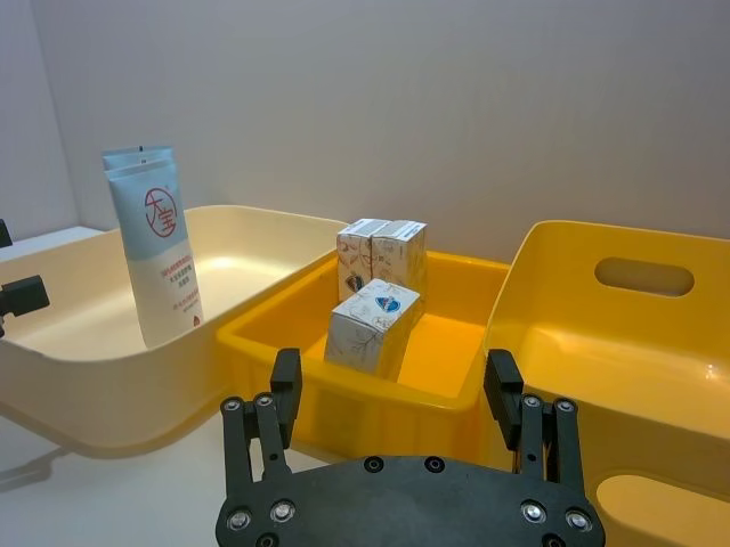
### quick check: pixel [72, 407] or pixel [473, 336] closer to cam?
pixel [72, 407]

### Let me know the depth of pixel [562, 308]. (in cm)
44.7 centimetres

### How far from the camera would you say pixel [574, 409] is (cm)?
14.6 centimetres

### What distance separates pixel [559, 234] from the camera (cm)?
42.8 centimetres

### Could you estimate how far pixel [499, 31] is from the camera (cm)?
40.1 centimetres

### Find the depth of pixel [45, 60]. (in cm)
67.8 centimetres

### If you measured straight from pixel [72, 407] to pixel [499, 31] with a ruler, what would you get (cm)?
44.7 centimetres

